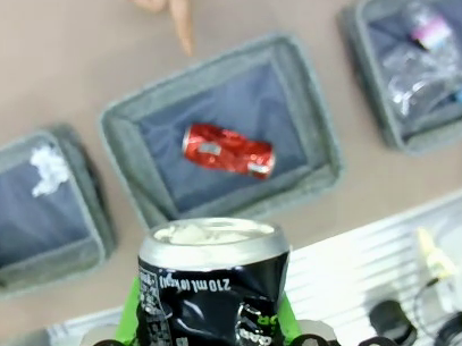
Taking its longest dimension, the crushed red can located at [217, 149] measures about 126 mm.
The depth at the crushed red can located at [217, 149] is 566 mm.
The crushed red can located at [217, 149] measures 57 mm across.
